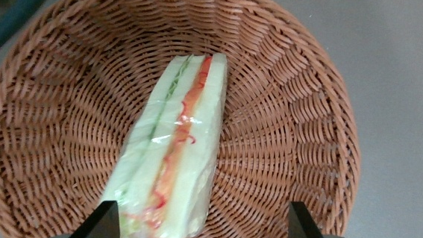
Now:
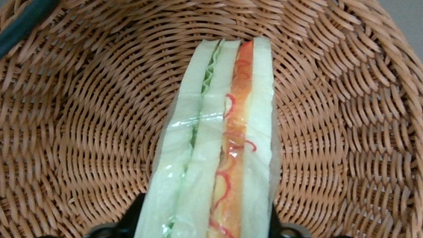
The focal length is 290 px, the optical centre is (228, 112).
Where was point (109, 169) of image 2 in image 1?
[104, 160]
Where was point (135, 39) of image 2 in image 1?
[123, 55]
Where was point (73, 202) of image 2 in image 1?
[76, 187]
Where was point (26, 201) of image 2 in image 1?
[39, 185]
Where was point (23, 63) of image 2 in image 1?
[36, 76]
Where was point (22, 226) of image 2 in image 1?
[36, 205]
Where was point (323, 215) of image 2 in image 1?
[277, 195]
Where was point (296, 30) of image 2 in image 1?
[251, 47]
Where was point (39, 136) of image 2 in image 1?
[48, 133]
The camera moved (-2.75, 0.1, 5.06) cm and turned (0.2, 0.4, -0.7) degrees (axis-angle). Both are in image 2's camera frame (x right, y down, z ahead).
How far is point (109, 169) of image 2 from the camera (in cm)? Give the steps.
Match in image 1: (104, 160)
Lens distortion: small
Without the rotation = (104, 160) rotated by (-0.2, -0.4, 0.7) degrees = (101, 160)
Disparity in y = 160 - 169 = -9 px, too small to triangulate
Depth by eye ≈ 21.4 cm
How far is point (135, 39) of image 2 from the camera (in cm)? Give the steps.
Match in image 1: (123, 55)
Lens distortion: small
Without the rotation = (123, 55) rotated by (-0.2, -0.4, 0.7) degrees = (121, 55)
Disparity in y = 55 - 39 = 16 px
Pixels from centre = 55 - 112 = -57 px
Depth = (focal length · move down - pixels from centre · move ahead) / disparity = (290 · 0.1 - (-57) · 5.06) / 16 = (29 - (-288.42)) / 16 = 317.42 / 16 = 19.8 cm
